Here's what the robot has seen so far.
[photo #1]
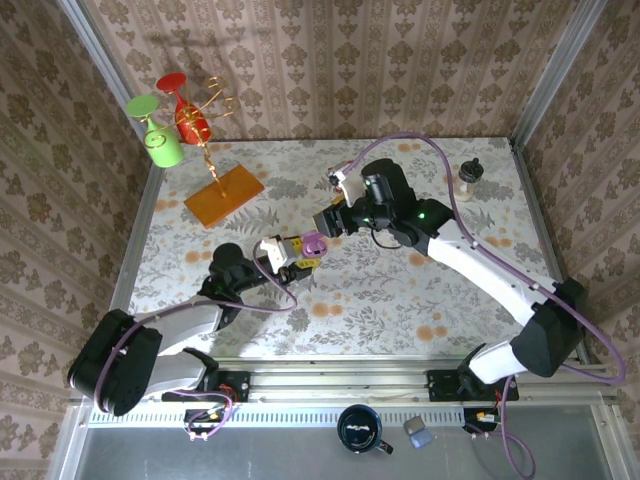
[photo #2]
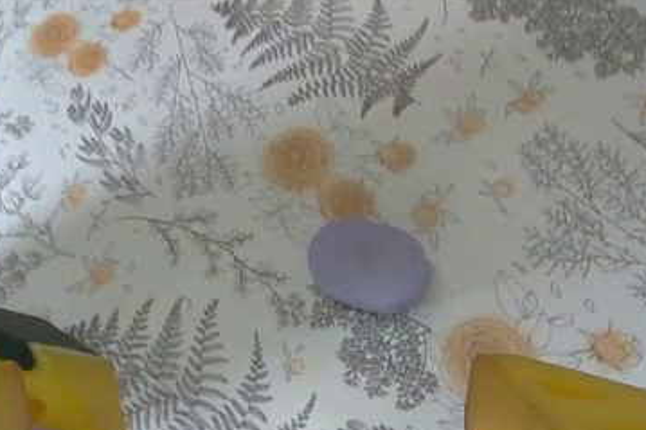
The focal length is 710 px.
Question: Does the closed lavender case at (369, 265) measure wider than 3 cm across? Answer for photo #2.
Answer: yes

